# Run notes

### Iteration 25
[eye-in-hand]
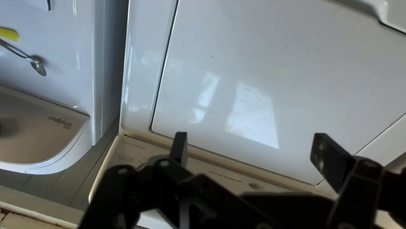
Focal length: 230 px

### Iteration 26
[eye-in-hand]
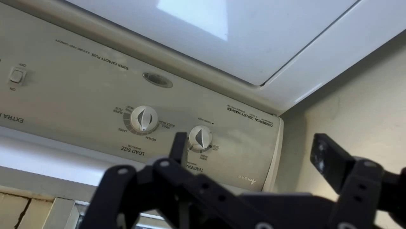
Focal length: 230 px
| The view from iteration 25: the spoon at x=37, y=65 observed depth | 585 mm |
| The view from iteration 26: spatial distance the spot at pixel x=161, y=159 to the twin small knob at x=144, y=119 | 225 mm |
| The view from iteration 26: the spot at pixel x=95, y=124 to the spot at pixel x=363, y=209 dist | 331 mm |
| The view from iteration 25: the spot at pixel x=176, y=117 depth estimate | 597 mm |
